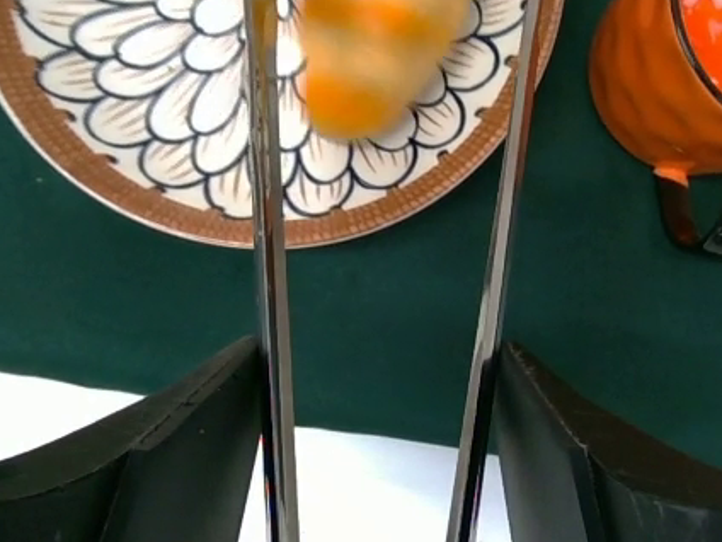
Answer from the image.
pixel column 109, row 384 distance from lens (inches):
10.4
line length pixel column 358, row 196 to pixel column 595, row 294 (inches):
4.0
est. distance pixel column 661, row 181 to the dark green cloth @ column 356, row 328 (inches):
5.1
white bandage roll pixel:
White bandage roll not found
